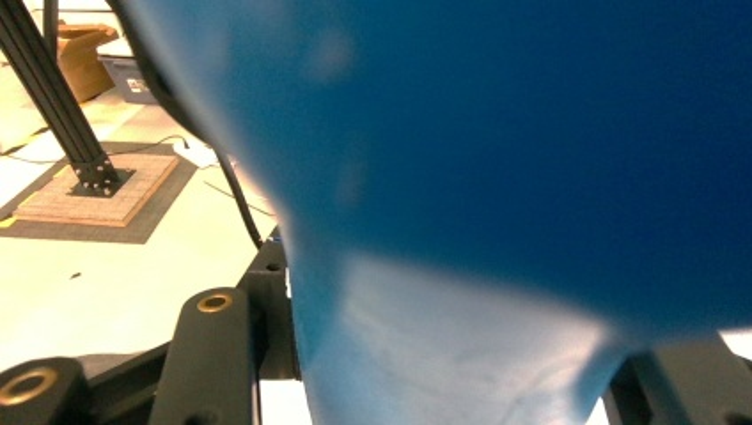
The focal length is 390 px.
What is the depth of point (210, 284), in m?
1.152
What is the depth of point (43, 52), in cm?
118.6
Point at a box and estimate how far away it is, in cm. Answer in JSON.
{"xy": [78, 38], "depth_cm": 200.9}
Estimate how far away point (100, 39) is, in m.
2.077
